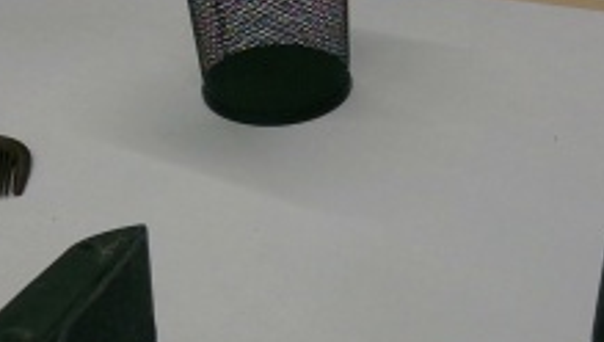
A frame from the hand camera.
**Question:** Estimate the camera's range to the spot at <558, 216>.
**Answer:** 24.3 cm

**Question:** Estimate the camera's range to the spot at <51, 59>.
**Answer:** 38.5 cm

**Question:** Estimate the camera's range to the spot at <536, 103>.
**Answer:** 31.5 cm

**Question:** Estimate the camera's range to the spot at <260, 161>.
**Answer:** 28.6 cm

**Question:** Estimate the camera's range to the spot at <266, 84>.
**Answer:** 29.9 cm

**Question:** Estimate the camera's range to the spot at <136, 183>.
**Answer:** 27.8 cm

